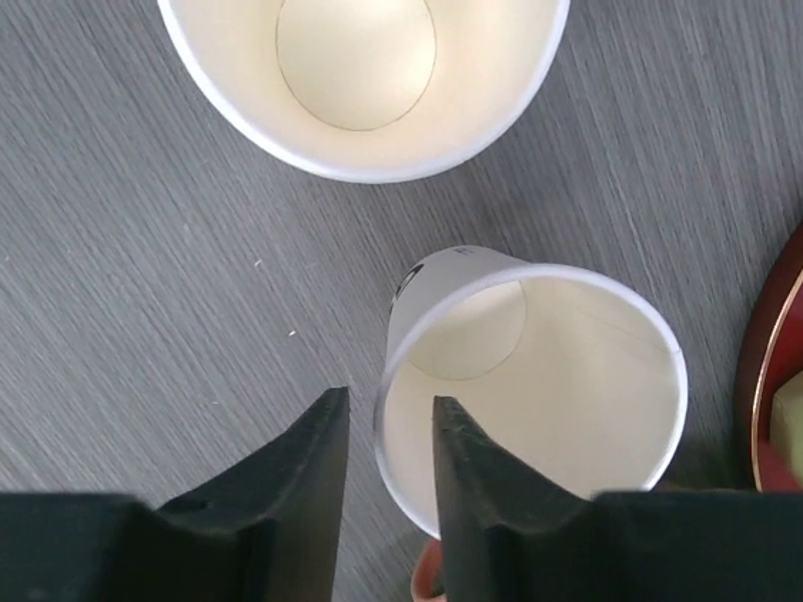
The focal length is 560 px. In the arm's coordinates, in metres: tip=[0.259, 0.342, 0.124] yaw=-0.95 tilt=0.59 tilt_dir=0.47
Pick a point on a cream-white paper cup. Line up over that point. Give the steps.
Cream-white paper cup: pixel (362, 92)
Going straight down, the gripper lands at: (388, 409)
Offset right in the image ≈ -0.001 m
Offset up in the image ≈ 0.091 m
Image right, in the arm's axes = (cos(yaw), sin(yaw)) = (cos(-0.95), sin(-0.95)) = (0.582, -0.813)
Image up, in the arm's axes = (-sin(yaw), cos(yaw)) = (0.813, 0.582)
Move = offset right × image right + offset up × image up = -0.001 × (0.582, -0.813) + 0.091 × (0.813, 0.582) = (0.073, 0.054) m
Goal = tip + move = (0.259, 0.342) + (0.073, 0.054) = (0.332, 0.396) m
Length of the move = √(0.073² + 0.054²) = 0.091 m
Lined up before moving (within 0.02 m)? 0.091 ≥ 0.02, so no
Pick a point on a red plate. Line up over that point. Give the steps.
Red plate: pixel (800, 321)
Going straight down, the gripper lands at: (388, 409)
Offset right in the image ≈ 0.207 m
Offset up in the image ≈ -0.005 m (measured in the arm's xy plane; from this camera angle, the point appears above the landing spot)
Image right, in the arm's axes = (cos(yaw), sin(yaw)) = (cos(-0.95), sin(-0.95)) = (0.582, -0.813)
Image up, in the arm's axes = (-sin(yaw), cos(yaw)) = (0.813, 0.582)
Move = offset right × image right + offset up × image up = 0.207 × (0.582, -0.813) + (-0.005) × (0.813, 0.582) = (0.116, -0.171) m
Goal = tip + move = (0.259, 0.342) + (0.116, -0.171) = (0.375, 0.171) m
Length of the move = √(0.116² + (-0.171)²) = 0.207 m
Lined up before moving (within 0.02 m)? 0.207 ≥ 0.02, so no
